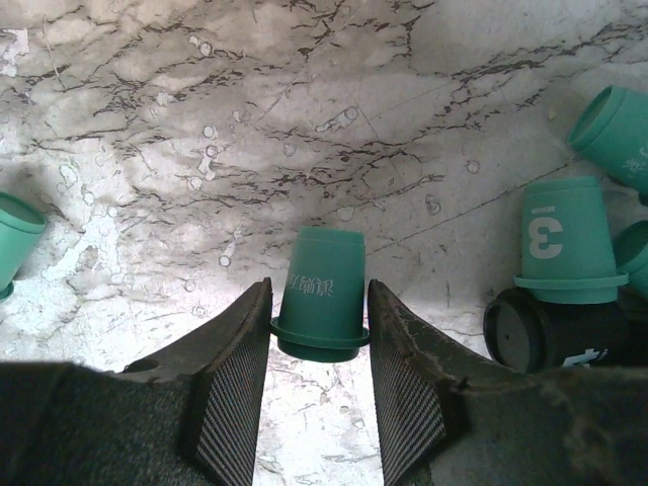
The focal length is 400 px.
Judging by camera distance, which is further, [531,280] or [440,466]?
[531,280]

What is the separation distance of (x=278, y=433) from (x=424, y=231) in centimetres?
11.8

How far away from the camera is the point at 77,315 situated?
0.185 metres

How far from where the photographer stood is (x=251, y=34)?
0.157 m

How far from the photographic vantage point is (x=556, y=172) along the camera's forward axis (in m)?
0.159

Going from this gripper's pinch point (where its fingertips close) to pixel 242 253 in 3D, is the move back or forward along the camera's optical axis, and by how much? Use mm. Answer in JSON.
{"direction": "forward", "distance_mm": 25}

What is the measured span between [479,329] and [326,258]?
8.6 centimetres

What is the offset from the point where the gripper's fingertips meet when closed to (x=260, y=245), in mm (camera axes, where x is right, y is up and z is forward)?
(-23, 18, 24)

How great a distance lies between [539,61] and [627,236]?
0.251 ft

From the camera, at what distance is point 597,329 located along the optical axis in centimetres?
14.3

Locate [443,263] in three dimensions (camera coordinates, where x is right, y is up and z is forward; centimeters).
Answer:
(5.0, -0.8, 16.9)

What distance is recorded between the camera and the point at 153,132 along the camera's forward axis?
0.167 meters

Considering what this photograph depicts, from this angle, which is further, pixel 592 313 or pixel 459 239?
pixel 459 239

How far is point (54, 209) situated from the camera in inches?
6.92

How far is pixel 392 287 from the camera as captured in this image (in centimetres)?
17.3

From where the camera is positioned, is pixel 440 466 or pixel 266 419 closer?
pixel 440 466

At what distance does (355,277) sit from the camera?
0.134 m

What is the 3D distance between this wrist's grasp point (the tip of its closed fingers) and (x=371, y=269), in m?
0.035

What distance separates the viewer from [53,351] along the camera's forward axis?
7.44 inches

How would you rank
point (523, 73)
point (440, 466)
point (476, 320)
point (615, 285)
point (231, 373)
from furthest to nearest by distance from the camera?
point (476, 320), point (523, 73), point (615, 285), point (231, 373), point (440, 466)

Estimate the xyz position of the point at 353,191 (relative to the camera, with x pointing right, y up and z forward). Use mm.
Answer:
(12, 22, 166)

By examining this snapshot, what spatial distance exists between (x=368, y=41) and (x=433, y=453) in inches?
5.74

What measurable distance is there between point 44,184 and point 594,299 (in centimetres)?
22.5

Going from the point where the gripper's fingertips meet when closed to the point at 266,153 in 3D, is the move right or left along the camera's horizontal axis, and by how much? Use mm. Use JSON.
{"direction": "left", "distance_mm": 19}

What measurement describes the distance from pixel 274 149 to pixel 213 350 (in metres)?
0.101

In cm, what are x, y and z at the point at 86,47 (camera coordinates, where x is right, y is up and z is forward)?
(-9.9, 8.1, 16.2)

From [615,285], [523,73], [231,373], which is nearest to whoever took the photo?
[231,373]
